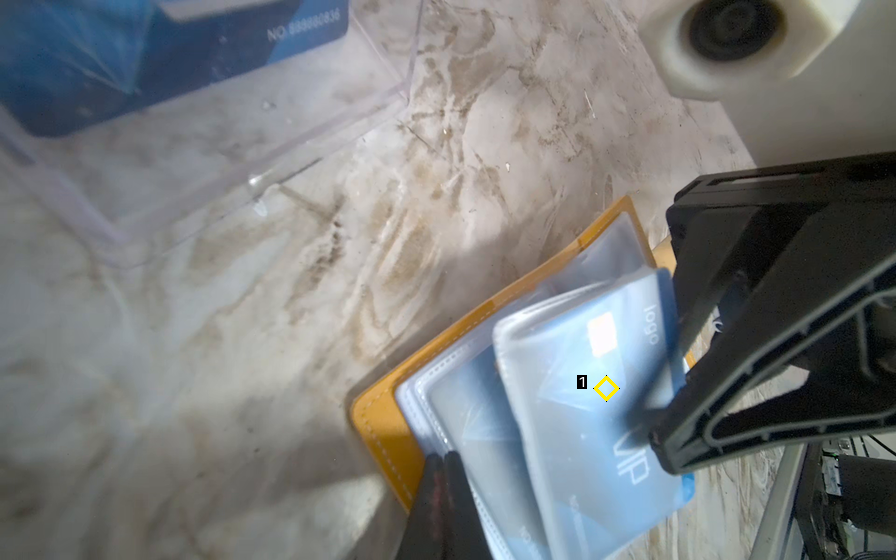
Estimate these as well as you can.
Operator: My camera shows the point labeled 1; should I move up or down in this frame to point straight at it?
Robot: up
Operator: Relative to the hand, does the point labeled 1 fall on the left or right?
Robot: right
